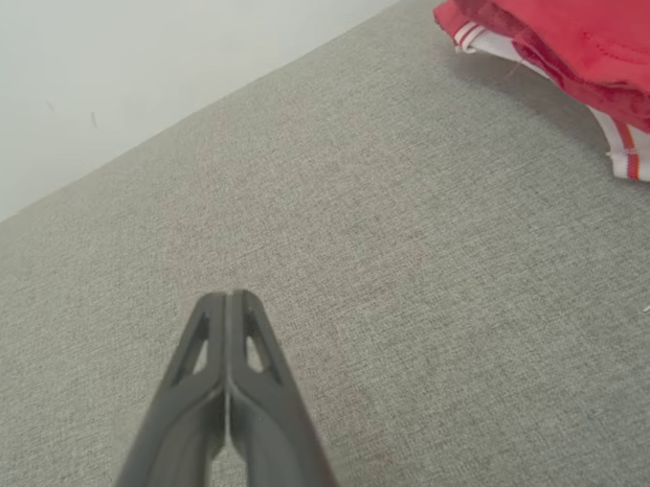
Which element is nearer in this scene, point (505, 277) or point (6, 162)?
point (505, 277)

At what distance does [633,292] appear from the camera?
0.570 feet

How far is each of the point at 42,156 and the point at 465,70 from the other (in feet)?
1.626

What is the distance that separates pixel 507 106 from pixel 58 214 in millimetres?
315

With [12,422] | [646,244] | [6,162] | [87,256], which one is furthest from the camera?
[6,162]

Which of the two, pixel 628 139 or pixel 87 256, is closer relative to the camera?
pixel 628 139

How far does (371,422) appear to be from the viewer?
0.167m

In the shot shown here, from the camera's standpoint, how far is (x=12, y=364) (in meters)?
0.242

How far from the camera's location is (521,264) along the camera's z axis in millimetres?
193

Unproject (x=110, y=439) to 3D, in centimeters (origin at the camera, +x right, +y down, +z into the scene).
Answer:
(-8.6, 7.9, 19.0)

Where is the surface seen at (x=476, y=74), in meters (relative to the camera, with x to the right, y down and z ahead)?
(0.078, -0.088, 0.292)

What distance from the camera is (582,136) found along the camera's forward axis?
229 millimetres

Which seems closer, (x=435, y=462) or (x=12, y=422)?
(x=435, y=462)

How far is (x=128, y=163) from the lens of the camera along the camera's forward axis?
403 millimetres

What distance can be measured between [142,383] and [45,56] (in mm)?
471

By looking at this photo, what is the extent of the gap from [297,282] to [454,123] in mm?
113

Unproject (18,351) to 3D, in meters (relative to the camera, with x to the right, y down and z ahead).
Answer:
(-0.163, 0.057, 0.248)

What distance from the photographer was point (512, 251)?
198 millimetres

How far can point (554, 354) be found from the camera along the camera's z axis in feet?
0.547

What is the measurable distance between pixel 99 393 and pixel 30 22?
46.8 centimetres

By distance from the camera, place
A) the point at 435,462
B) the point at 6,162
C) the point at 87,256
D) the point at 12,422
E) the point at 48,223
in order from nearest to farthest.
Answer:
1. the point at 435,462
2. the point at 12,422
3. the point at 87,256
4. the point at 48,223
5. the point at 6,162

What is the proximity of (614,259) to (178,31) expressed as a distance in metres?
0.506

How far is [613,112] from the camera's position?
0.201 m
